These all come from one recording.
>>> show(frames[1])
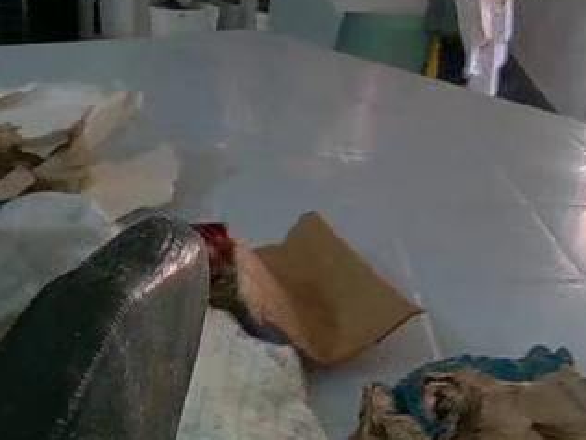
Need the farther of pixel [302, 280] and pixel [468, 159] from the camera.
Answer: Pixel [468, 159]
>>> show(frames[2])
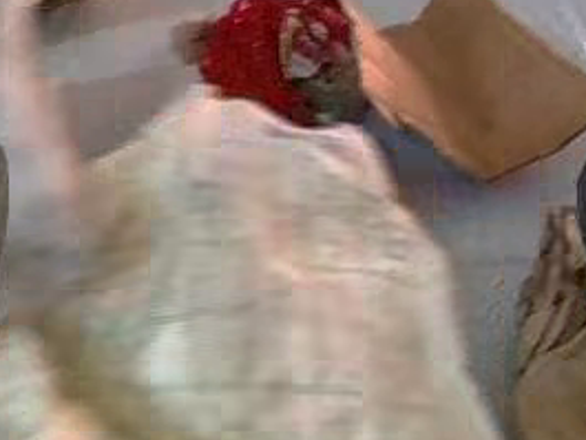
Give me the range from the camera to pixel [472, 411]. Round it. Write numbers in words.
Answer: Seven inches
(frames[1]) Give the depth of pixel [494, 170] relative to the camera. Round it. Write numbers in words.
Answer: Twenty-three inches
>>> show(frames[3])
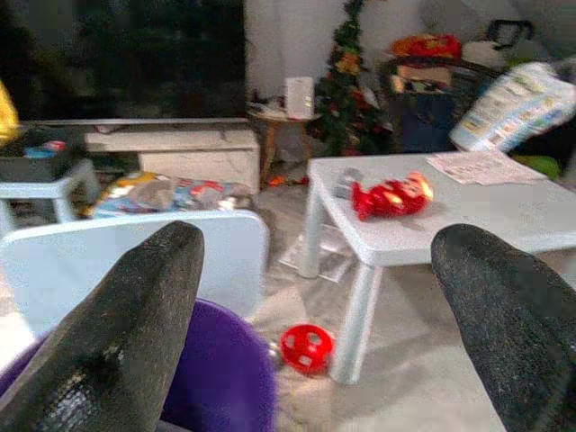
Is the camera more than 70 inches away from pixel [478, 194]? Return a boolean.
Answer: False
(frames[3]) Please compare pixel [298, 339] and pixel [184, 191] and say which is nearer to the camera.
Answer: Pixel [298, 339]
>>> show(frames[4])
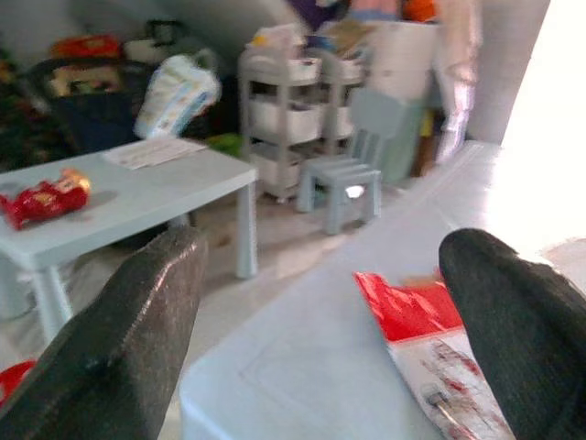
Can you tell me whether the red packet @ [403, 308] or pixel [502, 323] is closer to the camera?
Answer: Pixel [502, 323]
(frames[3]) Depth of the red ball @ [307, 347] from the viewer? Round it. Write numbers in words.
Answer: Forty-two inches
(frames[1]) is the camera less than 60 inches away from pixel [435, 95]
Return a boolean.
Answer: True
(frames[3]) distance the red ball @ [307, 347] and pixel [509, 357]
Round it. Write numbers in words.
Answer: Forty-two inches
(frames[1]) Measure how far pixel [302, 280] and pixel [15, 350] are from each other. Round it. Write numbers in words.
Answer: Eleven inches
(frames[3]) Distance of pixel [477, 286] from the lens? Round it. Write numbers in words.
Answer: Three inches
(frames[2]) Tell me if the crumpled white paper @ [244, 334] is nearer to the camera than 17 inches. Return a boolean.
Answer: True
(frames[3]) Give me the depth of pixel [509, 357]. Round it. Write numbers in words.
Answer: Three inches
